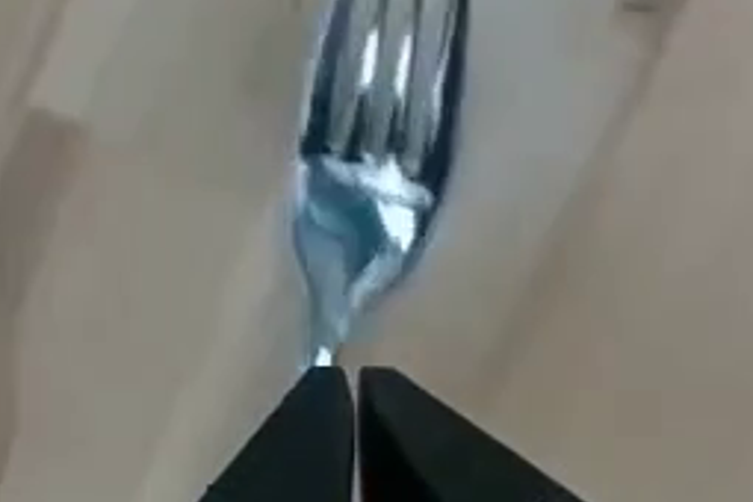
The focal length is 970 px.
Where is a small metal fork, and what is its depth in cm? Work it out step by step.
Pixel: (385, 81)
Edge pixels: (303, 126), (453, 145)
Apparent span = √((453 − 303)² + (145 − 126)²) = 151 px
Real span ≈ 2.3 cm
Depth = focal length × real span ÷ apparent span = 970 × 2.3 ÷ 151 = 14.8 cm
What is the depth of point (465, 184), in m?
0.15
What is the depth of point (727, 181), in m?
0.14
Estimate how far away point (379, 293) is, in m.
0.15
